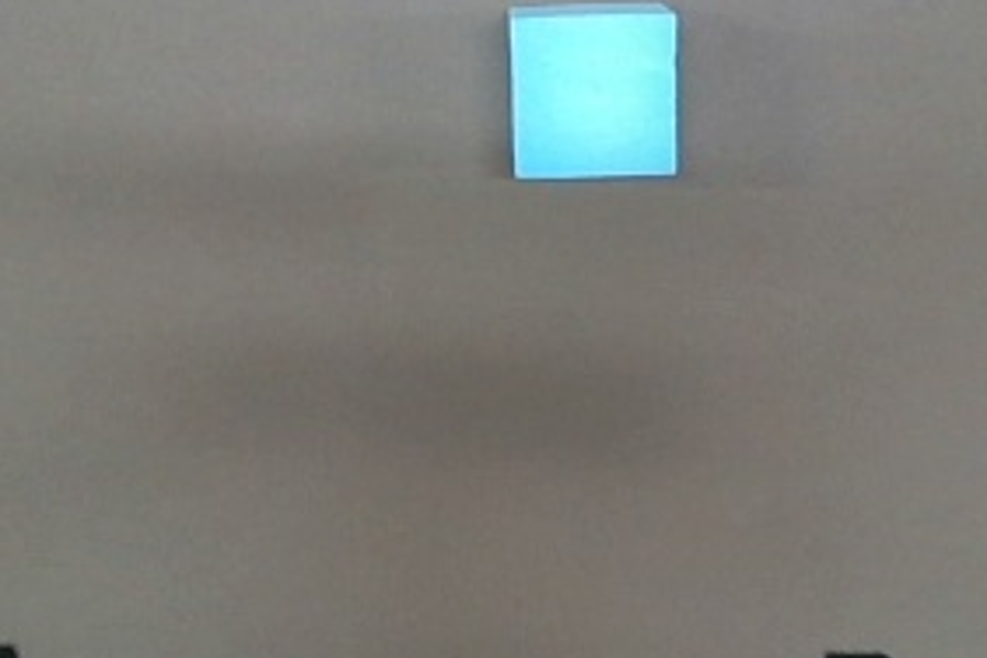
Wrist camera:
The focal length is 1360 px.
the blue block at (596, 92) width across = 64 millimeters.
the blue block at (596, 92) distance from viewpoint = 502 millimeters.
